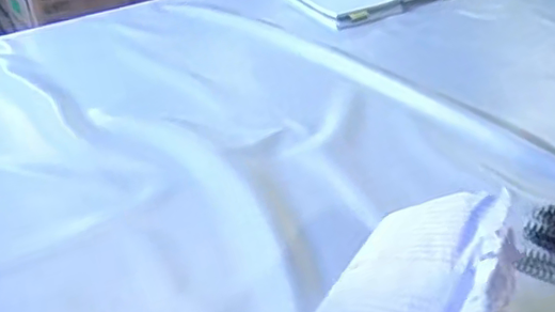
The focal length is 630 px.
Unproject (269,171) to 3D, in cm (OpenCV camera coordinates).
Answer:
(-0.9, 1.8, 75.2)

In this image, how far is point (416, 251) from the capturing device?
457mm

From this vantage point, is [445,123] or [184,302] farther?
[445,123]

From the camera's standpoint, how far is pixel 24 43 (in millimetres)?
1141

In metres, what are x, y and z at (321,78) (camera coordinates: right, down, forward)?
(0.068, -0.118, 0.941)

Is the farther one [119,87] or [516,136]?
[119,87]

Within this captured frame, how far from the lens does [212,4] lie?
1.209m

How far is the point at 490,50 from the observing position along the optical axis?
3.513 feet

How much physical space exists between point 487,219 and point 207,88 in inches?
23.55

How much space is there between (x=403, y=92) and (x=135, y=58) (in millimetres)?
462

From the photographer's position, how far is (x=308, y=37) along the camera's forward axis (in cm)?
109.1

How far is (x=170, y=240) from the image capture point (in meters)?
0.676

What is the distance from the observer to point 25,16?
1811 millimetres

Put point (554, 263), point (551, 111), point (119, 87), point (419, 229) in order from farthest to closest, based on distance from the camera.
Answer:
point (119, 87)
point (551, 111)
point (554, 263)
point (419, 229)

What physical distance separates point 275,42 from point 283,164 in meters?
0.382

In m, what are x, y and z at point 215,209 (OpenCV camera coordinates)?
(-0.068, 0.059, 0.703)

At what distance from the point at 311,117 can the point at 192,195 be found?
8.19 inches

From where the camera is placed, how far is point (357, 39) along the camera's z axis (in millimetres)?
1092

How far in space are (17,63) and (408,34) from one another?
0.673 meters

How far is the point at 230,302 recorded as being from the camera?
592 mm

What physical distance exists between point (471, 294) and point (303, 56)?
2.226 ft

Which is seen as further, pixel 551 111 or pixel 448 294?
pixel 551 111

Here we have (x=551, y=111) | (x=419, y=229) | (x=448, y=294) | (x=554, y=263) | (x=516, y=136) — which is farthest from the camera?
(x=551, y=111)
